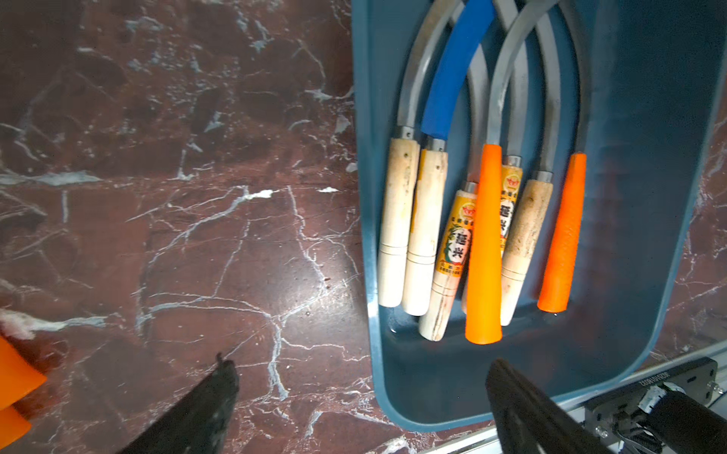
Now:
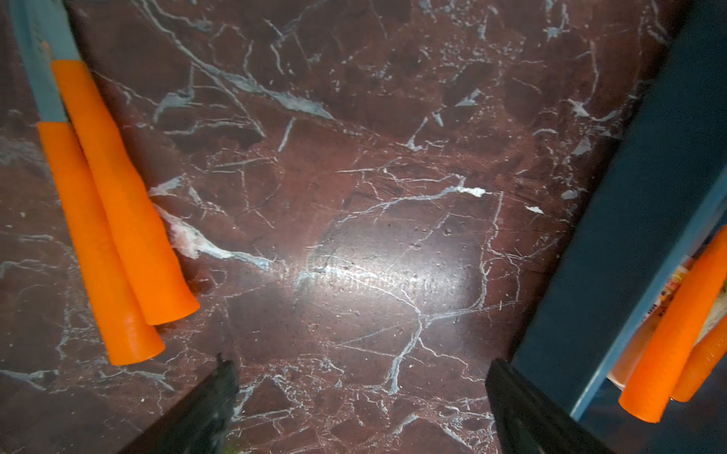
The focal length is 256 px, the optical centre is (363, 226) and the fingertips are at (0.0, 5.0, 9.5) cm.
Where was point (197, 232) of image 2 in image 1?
[23, 315]
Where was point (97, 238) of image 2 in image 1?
out of view
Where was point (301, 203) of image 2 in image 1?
[107, 258]
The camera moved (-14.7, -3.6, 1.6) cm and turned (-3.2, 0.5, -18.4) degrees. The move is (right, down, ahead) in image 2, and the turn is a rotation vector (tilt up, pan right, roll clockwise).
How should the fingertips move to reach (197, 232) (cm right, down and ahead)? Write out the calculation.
In image 1: (23, 315)
Lens distortion: small
Without the rotation = (23, 315) rotated by (3.2, -0.5, 18.4) degrees = (10, 188)
Disparity in x = 10 - 197 = -187 px
Pixels from centre = 10 - 363 = -353 px
Depth = (focal length * move right - pixels from centre * move ahead) / disparity = (256 * (-14.7) - (-353) * 1.6) / (-187) = (-3763.2 - (-564.8)) / (-187) = -3198.4 / (-187) = 17.1 cm
Right of the camera = (x - centre x) * depth / focal length = (197 - 363) * 17.1 / 256 = -11.1 cm
Down from the camera = (y - centre y) * depth / focal length = (232 - 226) * 17.1 / 256 = 0.4 cm
Offset = (right, down, depth) - fingertips = (-11.1, 0.4, 17.1) - (0.0, 5.0, 9.5) = (-11.1, -4.6, 7.6) cm
Would closing now pinch that exact spot? no
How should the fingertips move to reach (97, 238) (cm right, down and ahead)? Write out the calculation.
In image 1: out of view, so can't triangulate
Depth by eye: about 15.6 cm
Right of the camera = (x - centre x) * depth / focal length = (97 - 363) * 15.6 / 256 = -16.2 cm
Down from the camera = (y - centre y) * depth / focal length = (238 - 226) * 15.6 / 256 = 0.7 cm
Offset = (right, down, depth) - fingertips = (-16.2, 0.7, 15.6) - (0.0, 5.0, 9.5) = (-16.2, -4.3, 6.1) cm
Would closing now pinch that exact spot? no
